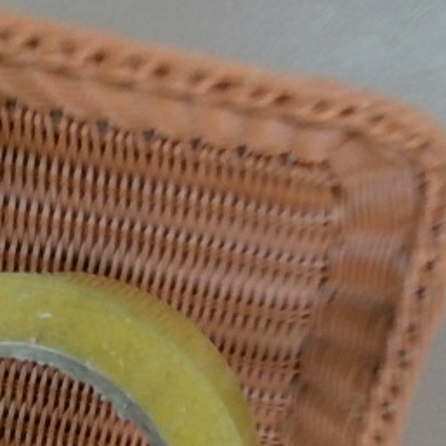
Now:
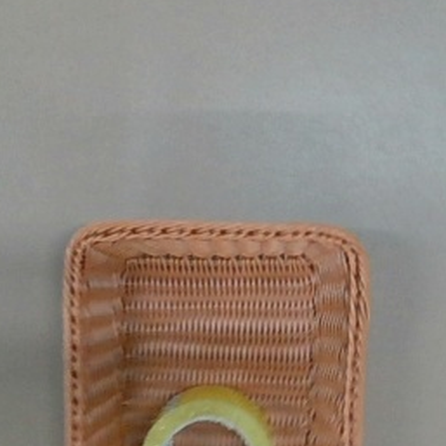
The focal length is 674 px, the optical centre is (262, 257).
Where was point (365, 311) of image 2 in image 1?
[435, 304]
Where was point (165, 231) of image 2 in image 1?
[38, 44]
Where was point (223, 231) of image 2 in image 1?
[162, 68]
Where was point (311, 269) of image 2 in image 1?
[335, 196]
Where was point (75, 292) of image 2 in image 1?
out of view
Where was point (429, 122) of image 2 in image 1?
out of view
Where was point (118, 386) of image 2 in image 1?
out of view
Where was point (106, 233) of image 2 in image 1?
out of view
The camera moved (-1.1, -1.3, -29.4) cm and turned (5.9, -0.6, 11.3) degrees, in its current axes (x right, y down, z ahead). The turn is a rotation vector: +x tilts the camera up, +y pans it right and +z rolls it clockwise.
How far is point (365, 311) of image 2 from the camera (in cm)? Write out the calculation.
Same point in image 1: (435, 304)
Lens distortion: small
Without the rotation = (435, 304) rotated by (-5.9, 0.6, -11.3) degrees = (457, 338)
Disparity in x = 457 − 365 = 92 px
Pixels from centre = 457 − 262 = 195 px
Depth = (focal length × move right − pixels from centre × move ahead) / disparity = (674 × (-1.1) − 195 × (-29.4)) / 92 = (-741.4 − (-5733)) / 92 = 4991.6 / 92 = 54.3 cm
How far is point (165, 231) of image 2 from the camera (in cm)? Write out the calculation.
Same point in image 1: (38, 44)
Lens distortion: small
Without the rotation = (38, 44) rotated by (-5.9, 0.6, -11.3) degrees = (21, 164)
Disparity in x = 21 − 165 = -144 px
Pixels from centre = 21 − 262 = -241 px
Depth = (focal length × move right − pixels from centre × move ahead) / disparity = (674 × (-1.1) − (-241) × (-29.4)) / (-144) = (-741.4 − 7085.4) / (-144) = -7826.8 / (-144) = 54.4 cm
